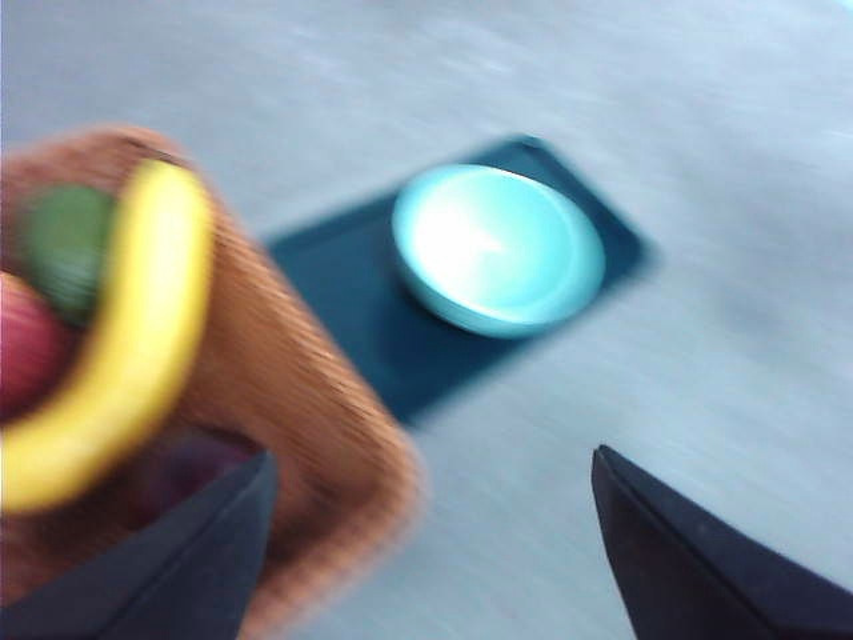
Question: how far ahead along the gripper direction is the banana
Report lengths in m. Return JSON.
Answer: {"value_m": 0.169}

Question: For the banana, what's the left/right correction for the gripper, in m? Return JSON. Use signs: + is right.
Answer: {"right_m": -0.151}

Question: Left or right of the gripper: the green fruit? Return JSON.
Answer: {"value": "left"}

